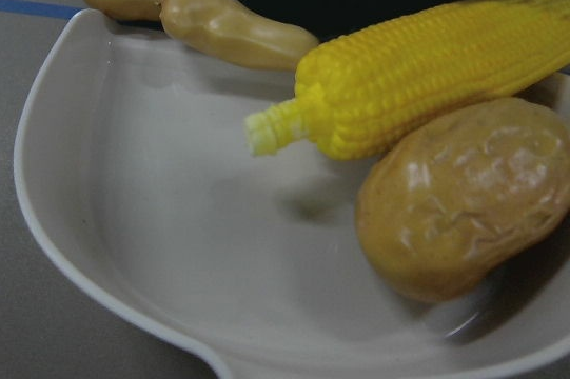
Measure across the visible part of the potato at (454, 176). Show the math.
Physical size: about 5.1 cm
Edge pixels: (420, 127), (511, 256)
Size in the image = sqrt((511 - 420)^2 + (256 - 127)^2) = 158 px
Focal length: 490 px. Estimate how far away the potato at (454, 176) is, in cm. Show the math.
Distance from the camera = focal length * physical size / size in the image = 490 * 5.1 / 158 = 15.8 cm
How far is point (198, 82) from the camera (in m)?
0.251
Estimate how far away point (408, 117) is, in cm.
18.5
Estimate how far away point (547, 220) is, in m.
0.153
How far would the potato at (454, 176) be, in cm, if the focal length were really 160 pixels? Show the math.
Distance from the camera = focal length * physical size / size in the image = 160 * 5.1 / 158 = 5.2 cm
